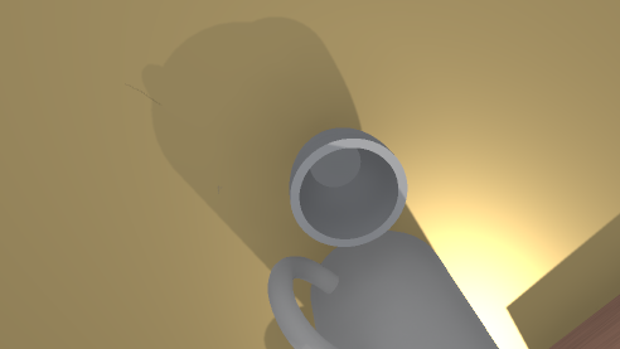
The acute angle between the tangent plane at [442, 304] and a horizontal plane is 90 degrees.
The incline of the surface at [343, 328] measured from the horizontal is 90 degrees.
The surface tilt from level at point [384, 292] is 90 degrees.
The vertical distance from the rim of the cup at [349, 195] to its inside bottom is 37 millimeters.
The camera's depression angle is 68 degrees.
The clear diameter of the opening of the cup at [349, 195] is 40 millimeters.
